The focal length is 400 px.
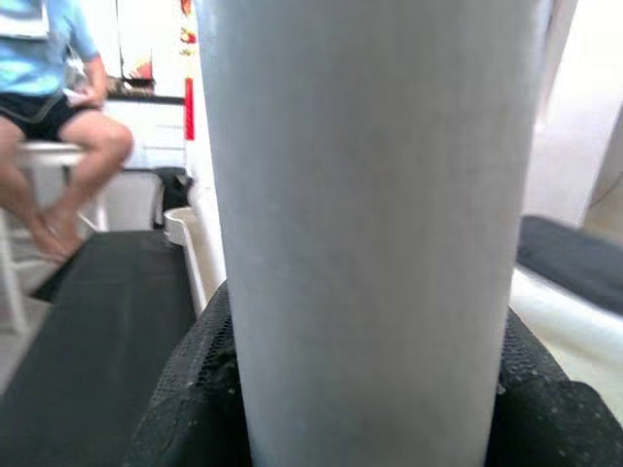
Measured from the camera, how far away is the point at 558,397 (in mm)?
58

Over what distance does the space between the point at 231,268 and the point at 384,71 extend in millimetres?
34

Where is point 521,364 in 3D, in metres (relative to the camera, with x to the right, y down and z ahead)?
(0.034, 0.022, 0.063)

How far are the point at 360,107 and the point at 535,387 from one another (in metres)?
0.05

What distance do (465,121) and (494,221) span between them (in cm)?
1.5

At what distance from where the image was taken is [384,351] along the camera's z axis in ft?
0.17

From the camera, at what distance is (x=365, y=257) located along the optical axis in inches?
1.98

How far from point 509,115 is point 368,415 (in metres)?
0.04

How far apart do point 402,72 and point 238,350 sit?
4.3cm

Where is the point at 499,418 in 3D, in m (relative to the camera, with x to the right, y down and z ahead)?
(0.029, 0.030, 0.061)

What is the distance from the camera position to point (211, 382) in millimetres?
61

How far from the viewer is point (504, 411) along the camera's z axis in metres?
0.06

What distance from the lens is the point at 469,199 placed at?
0.05m

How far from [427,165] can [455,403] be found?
33 millimetres

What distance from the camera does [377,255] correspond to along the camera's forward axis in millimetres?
50

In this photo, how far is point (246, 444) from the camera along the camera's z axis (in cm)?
6.2

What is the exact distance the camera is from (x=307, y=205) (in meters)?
0.05

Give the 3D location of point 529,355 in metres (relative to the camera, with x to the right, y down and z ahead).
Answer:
(0.036, 0.021, 0.065)
